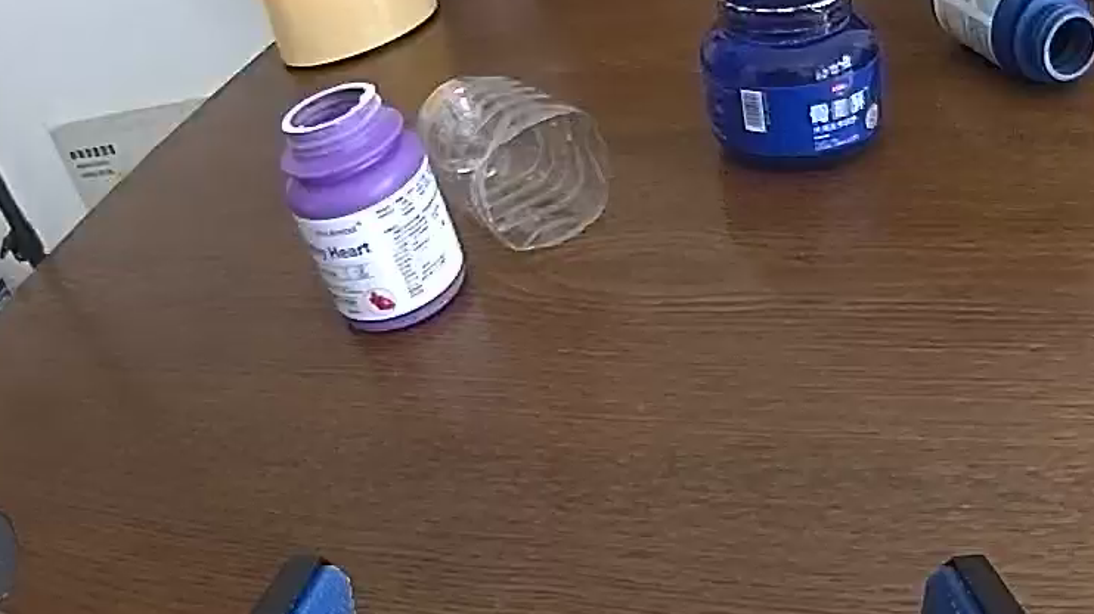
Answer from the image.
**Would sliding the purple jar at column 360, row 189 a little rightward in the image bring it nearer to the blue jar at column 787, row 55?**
yes

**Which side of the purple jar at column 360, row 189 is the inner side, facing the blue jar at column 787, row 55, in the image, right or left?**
right

